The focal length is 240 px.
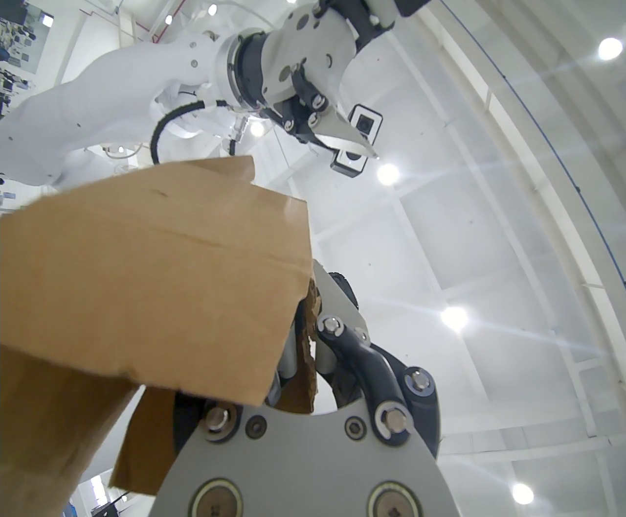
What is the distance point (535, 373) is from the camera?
3.433m

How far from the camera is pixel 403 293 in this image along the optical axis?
4.932 meters

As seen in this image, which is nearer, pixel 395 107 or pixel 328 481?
pixel 328 481

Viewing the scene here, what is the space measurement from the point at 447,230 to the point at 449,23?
12.048ft

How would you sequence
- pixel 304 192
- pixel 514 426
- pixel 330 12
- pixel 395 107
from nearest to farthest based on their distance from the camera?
pixel 330 12 → pixel 514 426 → pixel 395 107 → pixel 304 192

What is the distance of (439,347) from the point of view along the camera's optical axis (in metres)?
4.347

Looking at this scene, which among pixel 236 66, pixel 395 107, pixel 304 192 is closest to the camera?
pixel 236 66

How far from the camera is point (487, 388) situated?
3.841 meters

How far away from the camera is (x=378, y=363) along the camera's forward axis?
2.92 inches

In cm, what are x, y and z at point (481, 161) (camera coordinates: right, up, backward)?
(315.5, 183.9, -401.5)

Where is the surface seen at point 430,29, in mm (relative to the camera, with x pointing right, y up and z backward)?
(2453, 4585, -4178)

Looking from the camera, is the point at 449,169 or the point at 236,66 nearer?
the point at 236,66

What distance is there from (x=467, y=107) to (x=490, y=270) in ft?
9.927

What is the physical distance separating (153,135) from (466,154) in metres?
5.405

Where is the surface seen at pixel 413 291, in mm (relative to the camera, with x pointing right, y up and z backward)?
(2255, -550, -4800)

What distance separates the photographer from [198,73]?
0.224 meters

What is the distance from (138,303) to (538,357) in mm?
5242

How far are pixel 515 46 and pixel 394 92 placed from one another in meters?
2.273

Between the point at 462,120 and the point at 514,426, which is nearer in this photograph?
the point at 514,426

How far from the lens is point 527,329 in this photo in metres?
3.564

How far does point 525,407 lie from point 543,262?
7.531ft

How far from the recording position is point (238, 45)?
0.190 meters

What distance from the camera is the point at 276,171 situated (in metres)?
6.881
